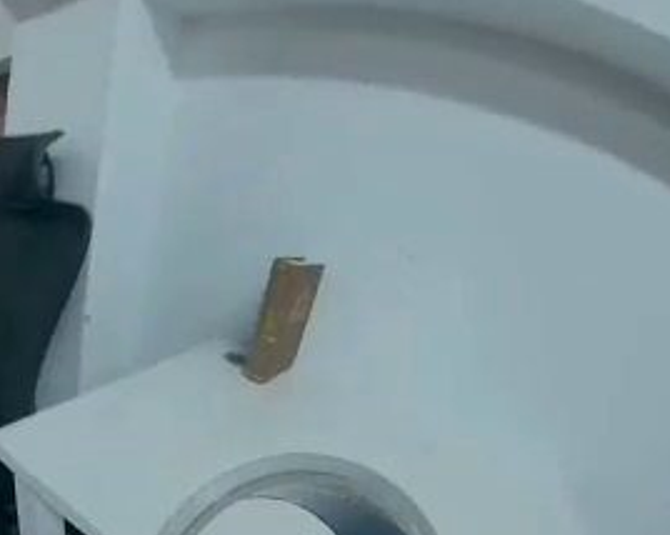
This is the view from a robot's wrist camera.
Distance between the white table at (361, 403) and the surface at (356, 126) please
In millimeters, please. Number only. 527
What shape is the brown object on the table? Rectangular, like a book
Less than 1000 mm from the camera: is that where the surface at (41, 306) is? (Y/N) Y
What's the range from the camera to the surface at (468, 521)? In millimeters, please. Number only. 517
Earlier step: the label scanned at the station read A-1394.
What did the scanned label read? A-1394
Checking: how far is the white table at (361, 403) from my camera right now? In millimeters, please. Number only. 762
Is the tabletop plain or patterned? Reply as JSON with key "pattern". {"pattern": "plain"}
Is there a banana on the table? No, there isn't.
